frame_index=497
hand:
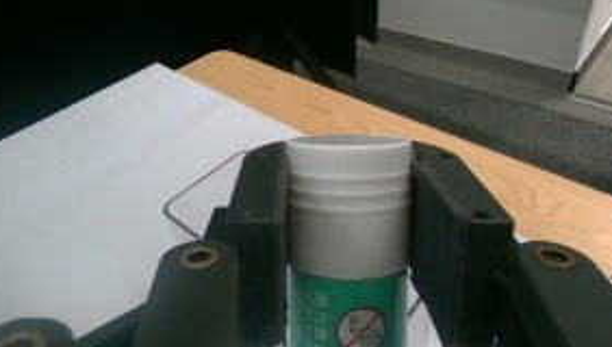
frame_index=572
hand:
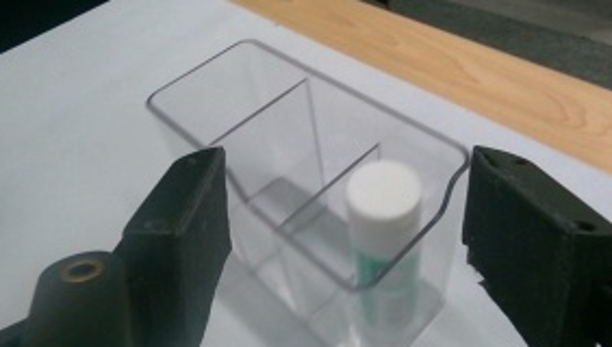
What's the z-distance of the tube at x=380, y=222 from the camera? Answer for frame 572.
0.5 feet
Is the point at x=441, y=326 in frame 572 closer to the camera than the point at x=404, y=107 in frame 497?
yes
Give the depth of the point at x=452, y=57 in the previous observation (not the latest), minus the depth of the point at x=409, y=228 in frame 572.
5.3 feet
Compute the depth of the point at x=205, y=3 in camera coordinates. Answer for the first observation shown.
4.0 feet
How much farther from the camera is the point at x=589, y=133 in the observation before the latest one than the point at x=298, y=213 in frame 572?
3.8 feet
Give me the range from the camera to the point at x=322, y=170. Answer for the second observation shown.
0.8 feet
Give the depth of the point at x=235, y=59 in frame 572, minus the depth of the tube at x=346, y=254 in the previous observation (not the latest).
0.5 feet
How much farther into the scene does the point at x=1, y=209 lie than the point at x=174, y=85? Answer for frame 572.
0.3 feet
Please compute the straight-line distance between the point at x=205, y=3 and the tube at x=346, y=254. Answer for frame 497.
4.1 feet
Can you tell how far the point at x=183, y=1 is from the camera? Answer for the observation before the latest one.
3.8 feet
